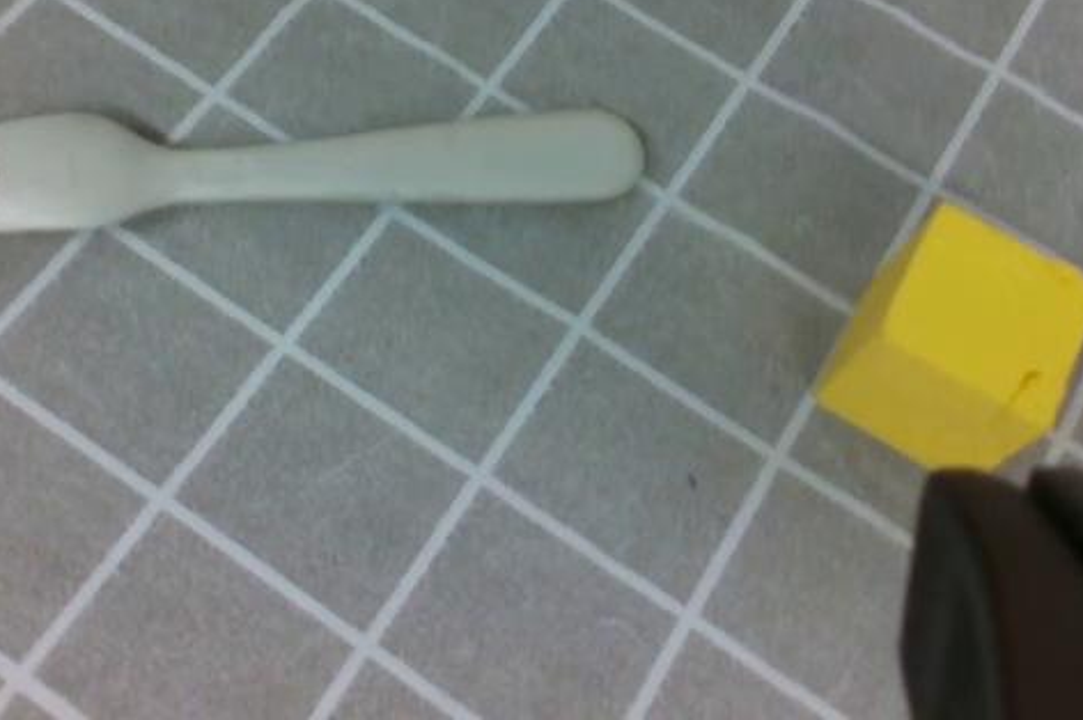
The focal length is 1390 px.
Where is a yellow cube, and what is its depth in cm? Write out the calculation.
Position in the image: (962, 333)
Endpoints: (907, 457), (1019, 241)
Size in the image = √((1019 − 907)² + (457 − 241)²) = 243 px
Real size ≈ 4.9 cm
Depth = focal length × real size / size in the image = 1390 × 4.9 / 243 = 28.0 cm
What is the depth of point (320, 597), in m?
0.259
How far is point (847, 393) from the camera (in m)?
0.280
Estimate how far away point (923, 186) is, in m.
0.316
